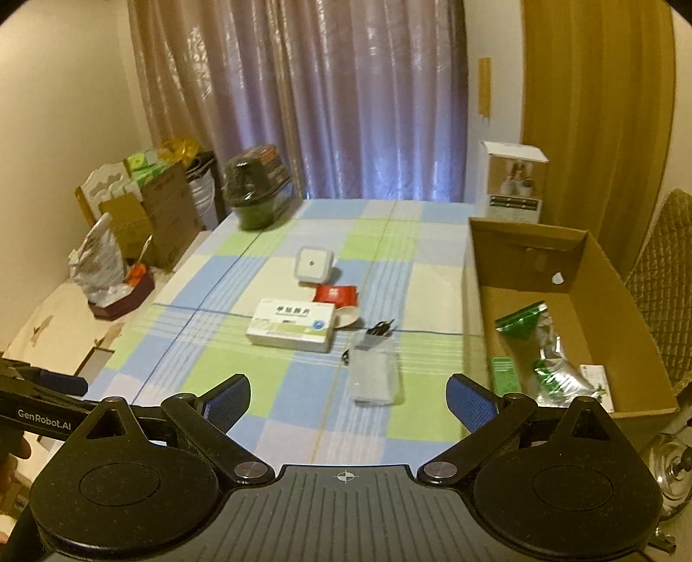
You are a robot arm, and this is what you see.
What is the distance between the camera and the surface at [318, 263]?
56 cm
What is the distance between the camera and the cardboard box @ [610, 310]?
33 cm
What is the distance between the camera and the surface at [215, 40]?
118 cm
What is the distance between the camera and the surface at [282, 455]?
33 cm
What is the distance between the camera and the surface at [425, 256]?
61 cm
